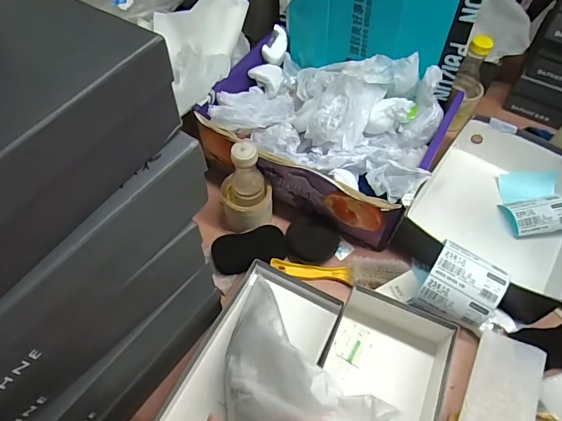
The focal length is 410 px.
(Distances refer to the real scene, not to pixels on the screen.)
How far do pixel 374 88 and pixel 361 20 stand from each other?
0.410 feet

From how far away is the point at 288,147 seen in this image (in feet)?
2.305

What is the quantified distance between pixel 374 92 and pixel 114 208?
528 mm

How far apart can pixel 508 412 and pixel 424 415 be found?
10.7cm

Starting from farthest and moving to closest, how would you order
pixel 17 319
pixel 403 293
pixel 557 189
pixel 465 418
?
pixel 557 189
pixel 403 293
pixel 465 418
pixel 17 319

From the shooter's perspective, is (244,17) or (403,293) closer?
(403,293)

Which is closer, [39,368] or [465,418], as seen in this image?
[39,368]

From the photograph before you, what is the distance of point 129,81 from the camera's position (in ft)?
0.961

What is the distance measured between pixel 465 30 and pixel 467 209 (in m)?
0.314

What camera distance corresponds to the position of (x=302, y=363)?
0.491m

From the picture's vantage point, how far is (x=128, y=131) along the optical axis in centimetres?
31.9

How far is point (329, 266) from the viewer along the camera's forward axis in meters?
0.708

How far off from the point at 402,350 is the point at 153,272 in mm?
419

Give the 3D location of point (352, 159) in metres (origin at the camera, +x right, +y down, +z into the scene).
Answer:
(0.117, -0.084, 0.665)

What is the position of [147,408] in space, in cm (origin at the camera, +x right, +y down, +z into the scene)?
(-19.4, 28.7, 59.0)

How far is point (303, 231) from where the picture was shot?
723 mm

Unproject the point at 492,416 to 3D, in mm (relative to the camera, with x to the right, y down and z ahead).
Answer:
(282, 274, 540)

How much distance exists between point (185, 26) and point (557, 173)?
2.556ft

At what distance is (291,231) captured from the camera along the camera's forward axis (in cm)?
72.4

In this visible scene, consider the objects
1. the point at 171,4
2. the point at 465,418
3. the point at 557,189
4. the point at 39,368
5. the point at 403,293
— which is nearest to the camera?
the point at 39,368

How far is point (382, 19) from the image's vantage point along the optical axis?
0.697m

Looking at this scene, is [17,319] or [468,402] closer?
[17,319]

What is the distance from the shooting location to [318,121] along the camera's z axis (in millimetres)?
670
